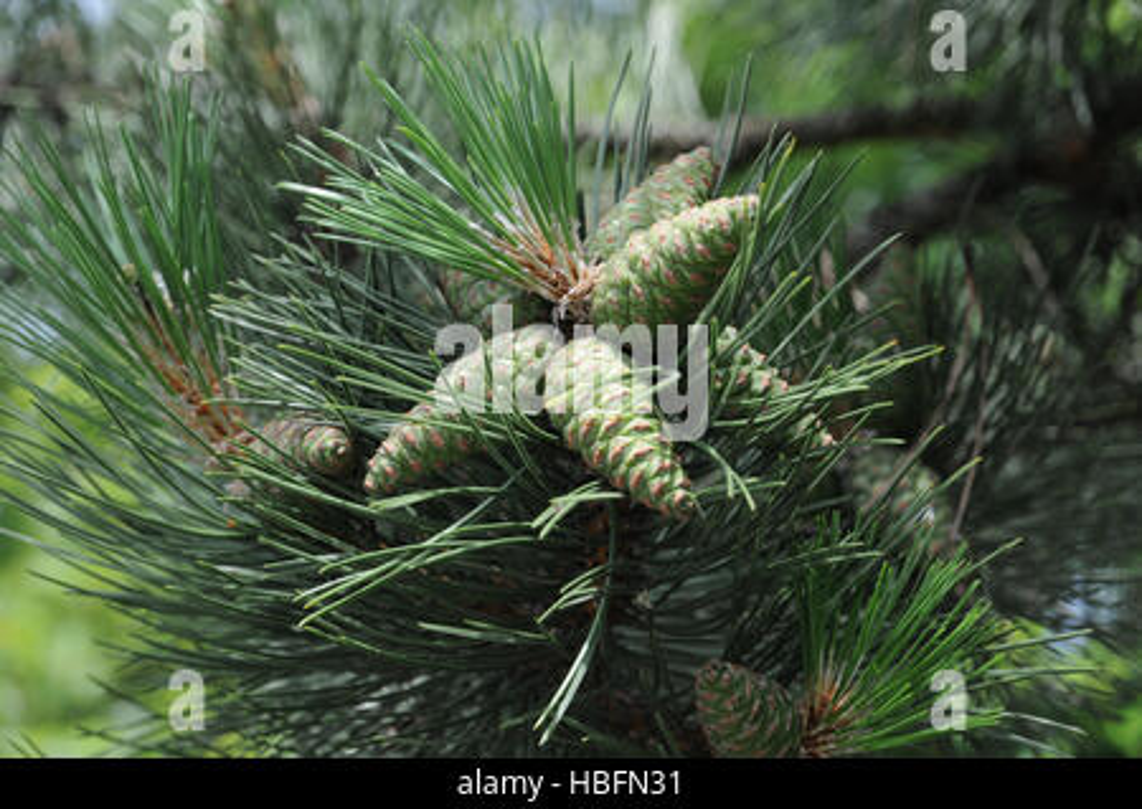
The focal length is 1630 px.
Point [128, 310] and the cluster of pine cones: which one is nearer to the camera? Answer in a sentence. In the depth comparison of point [128, 310] and the cluster of pine cones, the closer one is the cluster of pine cones.
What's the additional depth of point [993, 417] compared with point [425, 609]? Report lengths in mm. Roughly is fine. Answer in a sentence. The distance from the camera to point [993, 417] minus the distance to point [425, 609] comes out to 136 millimetres.
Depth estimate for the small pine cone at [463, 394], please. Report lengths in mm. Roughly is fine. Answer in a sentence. The picture puts the small pine cone at [463, 394] at a depth of 402 millimetres.
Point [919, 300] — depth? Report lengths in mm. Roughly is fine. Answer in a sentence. Seen from the camera, point [919, 300] lies at a depth of 577 millimetres.
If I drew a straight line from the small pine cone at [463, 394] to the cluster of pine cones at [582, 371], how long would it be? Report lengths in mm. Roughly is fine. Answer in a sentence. In the real scene, the small pine cone at [463, 394] and the cluster of pine cones at [582, 371] are separated by 31 millimetres, point to point.
